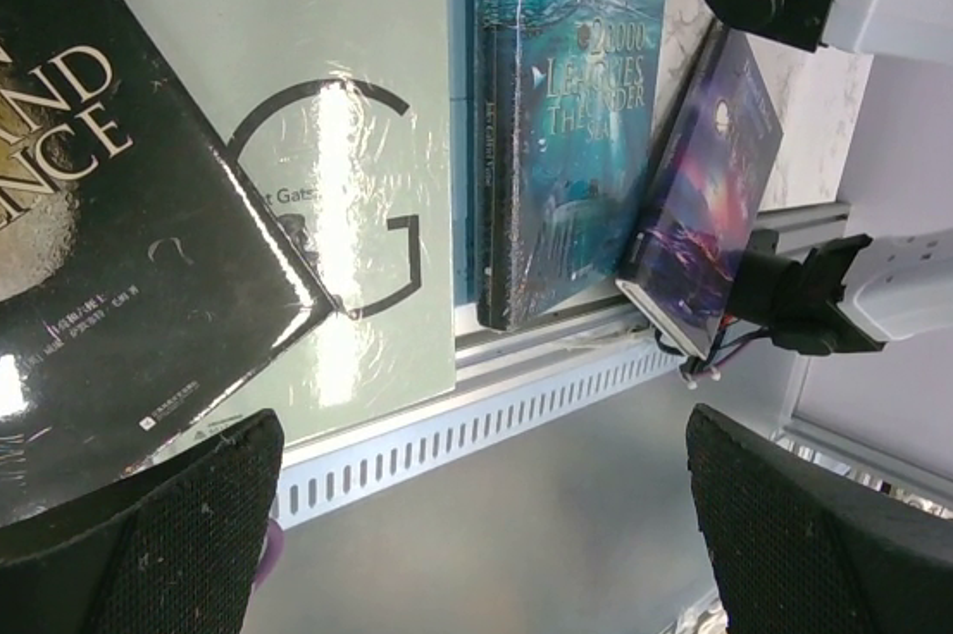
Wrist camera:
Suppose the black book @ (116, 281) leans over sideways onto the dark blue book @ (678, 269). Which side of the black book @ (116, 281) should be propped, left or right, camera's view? right
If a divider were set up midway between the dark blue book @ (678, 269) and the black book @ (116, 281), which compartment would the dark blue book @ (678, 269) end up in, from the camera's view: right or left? right
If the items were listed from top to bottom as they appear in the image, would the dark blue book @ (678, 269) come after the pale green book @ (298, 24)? yes
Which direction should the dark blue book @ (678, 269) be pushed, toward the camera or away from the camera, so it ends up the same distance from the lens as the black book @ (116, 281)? toward the camera
